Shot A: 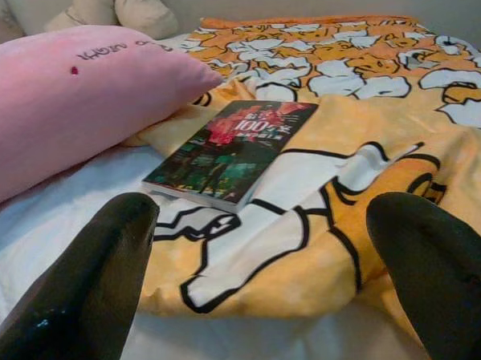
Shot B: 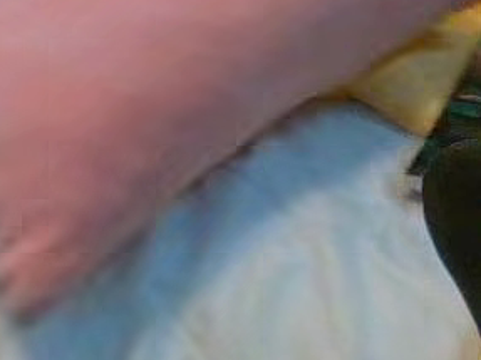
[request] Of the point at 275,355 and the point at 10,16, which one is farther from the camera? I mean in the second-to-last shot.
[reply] The point at 10,16
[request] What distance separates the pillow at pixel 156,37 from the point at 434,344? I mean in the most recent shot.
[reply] Around 18.8 centimeters
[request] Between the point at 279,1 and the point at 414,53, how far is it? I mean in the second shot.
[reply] Around 16.8 centimeters
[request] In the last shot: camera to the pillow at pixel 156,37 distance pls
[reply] Around 30.7 centimeters
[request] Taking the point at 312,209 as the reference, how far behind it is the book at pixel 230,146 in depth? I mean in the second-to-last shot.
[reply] Around 14.0 centimeters
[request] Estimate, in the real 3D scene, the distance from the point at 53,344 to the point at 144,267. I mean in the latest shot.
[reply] Around 5.9 centimeters
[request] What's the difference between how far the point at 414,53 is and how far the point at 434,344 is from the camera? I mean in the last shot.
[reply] Around 14.3 centimeters
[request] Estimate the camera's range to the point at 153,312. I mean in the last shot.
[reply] Around 34.0 centimeters
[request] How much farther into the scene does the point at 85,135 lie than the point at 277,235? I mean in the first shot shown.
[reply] Around 12.1 centimeters
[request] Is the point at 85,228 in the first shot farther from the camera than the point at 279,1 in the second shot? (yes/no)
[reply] No
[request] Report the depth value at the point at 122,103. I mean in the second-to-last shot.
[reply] Around 37.1 centimeters
